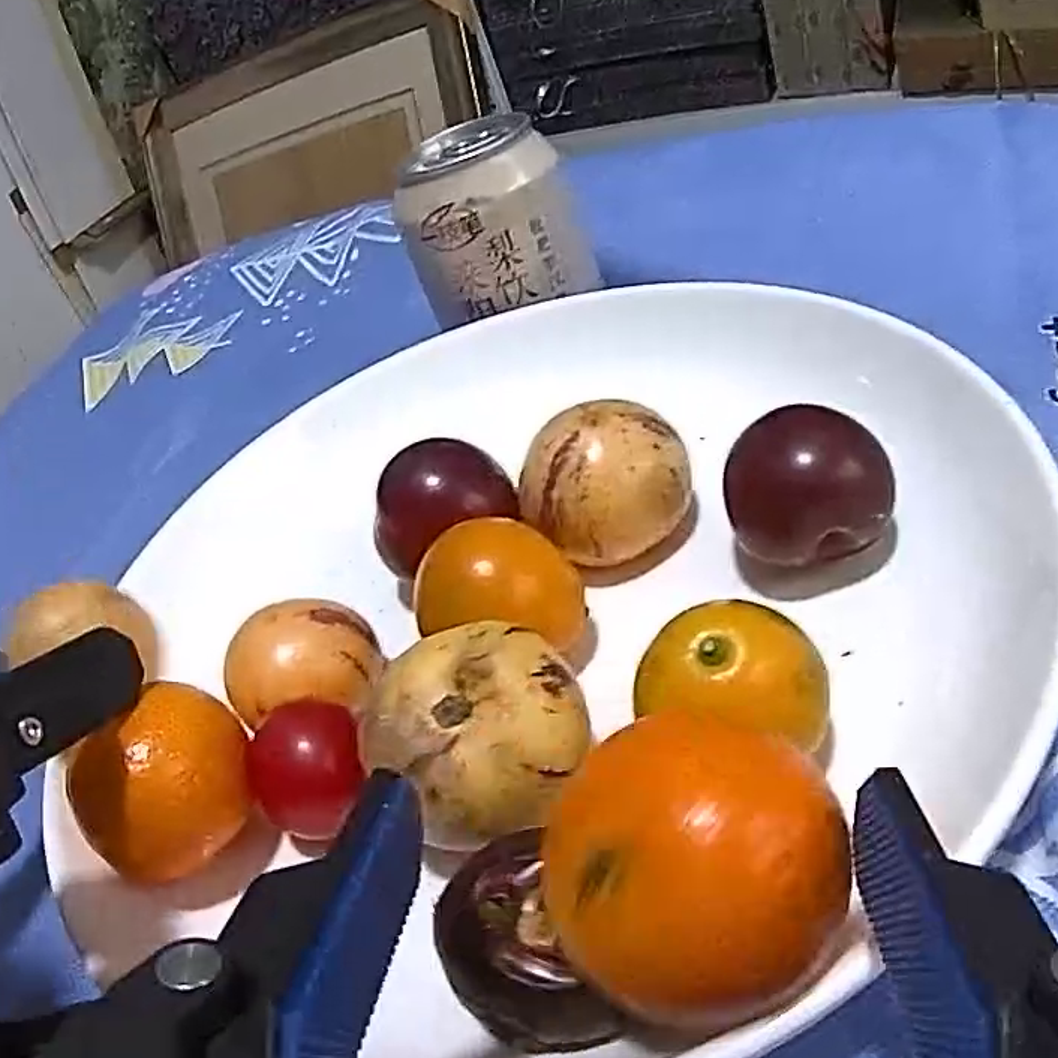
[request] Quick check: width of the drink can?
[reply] 6.2 cm.
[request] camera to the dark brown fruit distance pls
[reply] 14.3 cm.
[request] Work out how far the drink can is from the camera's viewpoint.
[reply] 29.6 cm.
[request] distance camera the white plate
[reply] 21.2 cm.
